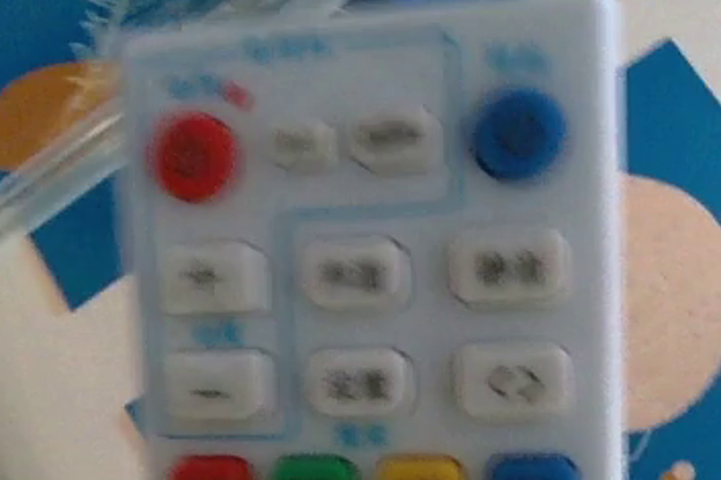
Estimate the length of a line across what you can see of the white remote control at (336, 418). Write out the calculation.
Actual span ≈ 4.6 cm
Opposite edges: (145, 423), (621, 411)
Span in pixels = √((621 − 145)² + (423 − 411)²) = 476 px
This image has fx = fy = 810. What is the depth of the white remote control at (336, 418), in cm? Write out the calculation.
Distance = focal length × actual span / span in pixels = 810 × 4.6 / 476 = 7.8 cm
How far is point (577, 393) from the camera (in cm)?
7.5
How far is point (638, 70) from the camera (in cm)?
71.8
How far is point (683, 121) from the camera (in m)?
0.708
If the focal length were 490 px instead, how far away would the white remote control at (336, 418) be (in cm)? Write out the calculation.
Distance = focal length × actual span / span in pixels = 490 × 4.6 / 476 = 4.7 cm
